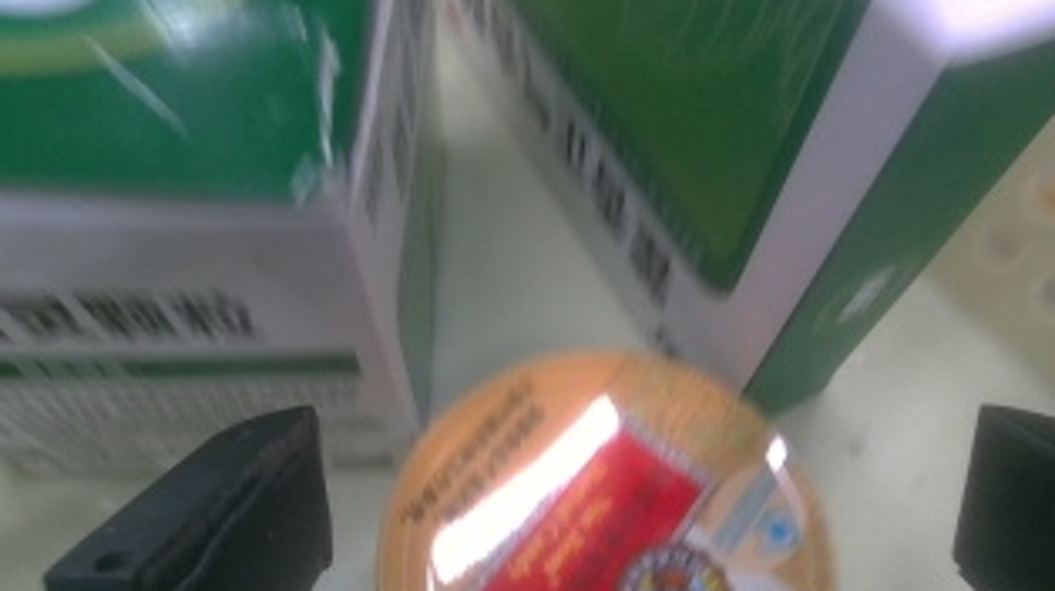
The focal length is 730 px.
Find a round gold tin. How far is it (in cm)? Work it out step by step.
Position in the image: (609, 569)
Edge pixels: (381, 572), (831, 572)
Apparent size = 831 - 381 = 450 px
True size ~ 6.8 cm
Depth = focal length * true size / apparent size = 730 * 6.8 / 450 = 11.0 cm
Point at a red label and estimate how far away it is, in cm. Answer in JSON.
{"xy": [623, 502], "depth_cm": 11.3}
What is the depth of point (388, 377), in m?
0.10
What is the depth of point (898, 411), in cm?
15.1
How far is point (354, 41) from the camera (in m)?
0.08
